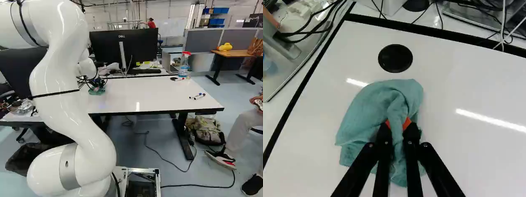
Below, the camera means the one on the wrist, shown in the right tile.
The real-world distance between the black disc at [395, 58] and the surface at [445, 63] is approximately 12.6 cm.
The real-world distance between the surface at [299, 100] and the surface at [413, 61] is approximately 28.4 cm.
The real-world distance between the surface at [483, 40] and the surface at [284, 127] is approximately 53.4 cm.
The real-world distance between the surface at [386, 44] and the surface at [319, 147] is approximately 28.7 cm.
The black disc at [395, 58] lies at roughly 26.3 cm from the camera.
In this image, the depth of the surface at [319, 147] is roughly 19.8 cm.
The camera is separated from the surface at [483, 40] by 27.3 cm.
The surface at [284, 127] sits 21.3 cm from the camera.
